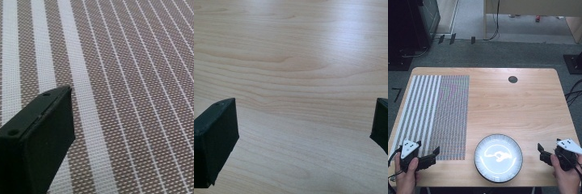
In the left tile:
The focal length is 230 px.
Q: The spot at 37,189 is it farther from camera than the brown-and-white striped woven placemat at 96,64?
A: No.
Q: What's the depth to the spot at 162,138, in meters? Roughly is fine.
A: Approximately 0.14 meters.
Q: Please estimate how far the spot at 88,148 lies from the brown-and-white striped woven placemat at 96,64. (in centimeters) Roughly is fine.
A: Approximately 7 centimeters.
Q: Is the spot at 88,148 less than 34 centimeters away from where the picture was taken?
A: Yes.
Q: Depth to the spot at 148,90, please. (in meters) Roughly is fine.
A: Approximately 0.16 meters.
